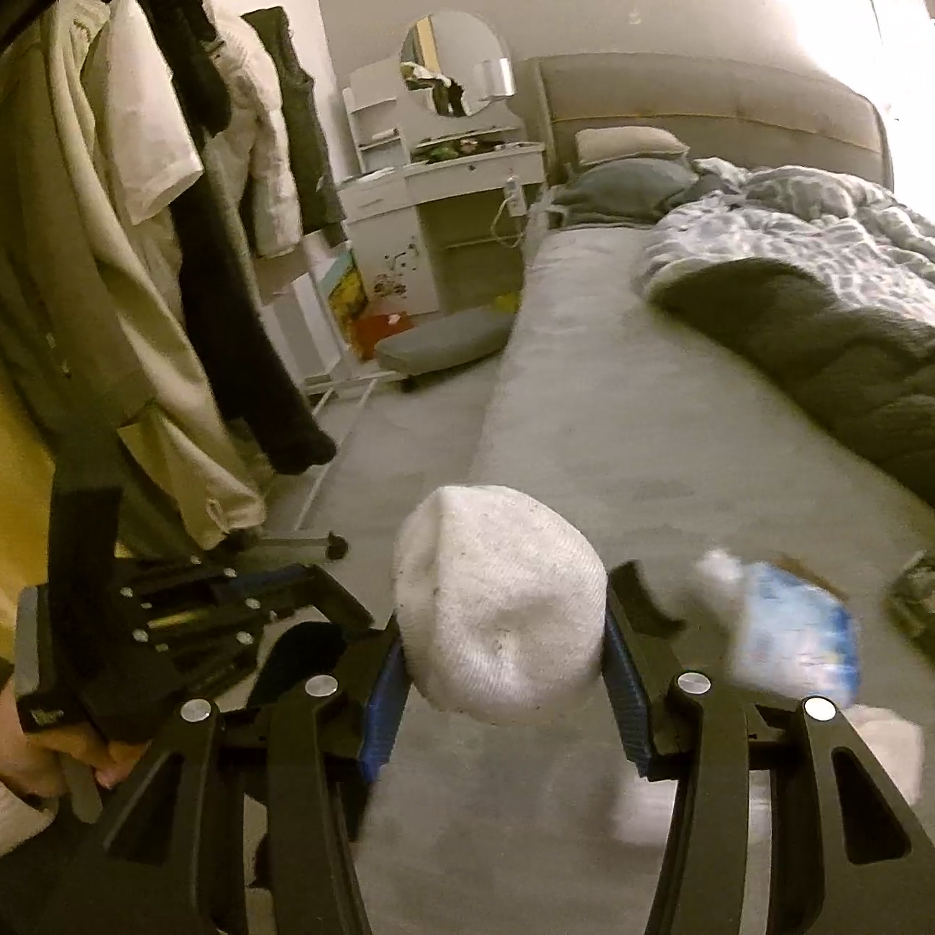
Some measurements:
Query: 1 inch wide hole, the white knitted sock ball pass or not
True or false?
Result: false
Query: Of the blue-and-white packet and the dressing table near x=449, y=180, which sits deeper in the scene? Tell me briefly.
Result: It's the dressing table.
